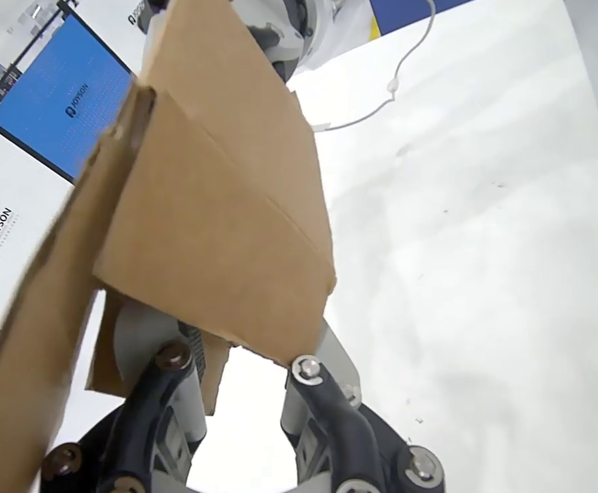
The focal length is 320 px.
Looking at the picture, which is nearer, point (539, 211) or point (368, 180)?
point (539, 211)

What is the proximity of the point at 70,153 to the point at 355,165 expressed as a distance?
3065 millimetres

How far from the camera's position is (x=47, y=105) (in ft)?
8.195

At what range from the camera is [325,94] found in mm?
624

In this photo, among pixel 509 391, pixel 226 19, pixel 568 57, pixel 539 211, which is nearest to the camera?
pixel 226 19

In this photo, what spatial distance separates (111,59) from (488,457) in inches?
158.16

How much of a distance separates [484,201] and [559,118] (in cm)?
12.1

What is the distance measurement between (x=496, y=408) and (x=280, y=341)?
25.9 cm

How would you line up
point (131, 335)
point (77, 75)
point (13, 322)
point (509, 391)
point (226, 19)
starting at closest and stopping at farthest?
point (13, 322) → point (131, 335) → point (226, 19) → point (509, 391) → point (77, 75)

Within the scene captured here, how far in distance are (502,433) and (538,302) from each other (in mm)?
115

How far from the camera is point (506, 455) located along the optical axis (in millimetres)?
248

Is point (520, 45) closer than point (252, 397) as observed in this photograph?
No

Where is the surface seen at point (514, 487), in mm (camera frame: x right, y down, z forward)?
(163, 179, 234)

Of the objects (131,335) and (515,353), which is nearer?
(131,335)

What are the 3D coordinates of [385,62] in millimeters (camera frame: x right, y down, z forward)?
(138, -298, 587)

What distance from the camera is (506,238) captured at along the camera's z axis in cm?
34.5

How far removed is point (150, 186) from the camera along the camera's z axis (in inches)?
2.66

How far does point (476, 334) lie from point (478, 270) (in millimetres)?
65

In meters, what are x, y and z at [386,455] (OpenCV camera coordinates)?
(0.021, 0.049, 0.073)

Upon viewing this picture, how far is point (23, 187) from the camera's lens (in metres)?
2.244

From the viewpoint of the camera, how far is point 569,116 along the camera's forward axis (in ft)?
1.261

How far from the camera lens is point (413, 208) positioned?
412mm

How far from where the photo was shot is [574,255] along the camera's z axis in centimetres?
30.9
